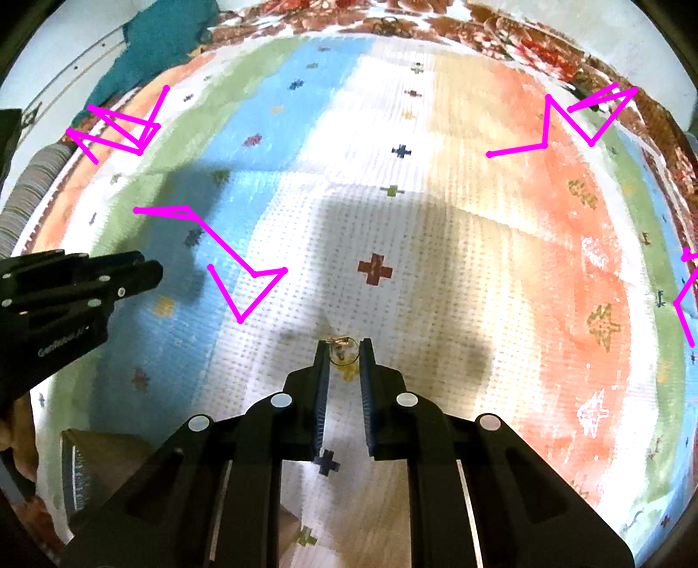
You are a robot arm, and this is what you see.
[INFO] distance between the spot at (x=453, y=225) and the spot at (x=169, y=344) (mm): 210
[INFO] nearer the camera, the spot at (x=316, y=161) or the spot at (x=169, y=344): spot at (x=169, y=344)
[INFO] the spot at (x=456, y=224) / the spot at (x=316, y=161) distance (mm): 118
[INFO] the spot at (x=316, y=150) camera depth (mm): 203
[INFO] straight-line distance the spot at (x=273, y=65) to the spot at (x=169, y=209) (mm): 282
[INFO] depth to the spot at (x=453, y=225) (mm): 166
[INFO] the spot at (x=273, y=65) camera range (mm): 290
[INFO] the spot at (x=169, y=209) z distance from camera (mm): 195
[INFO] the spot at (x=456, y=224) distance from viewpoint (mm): 166
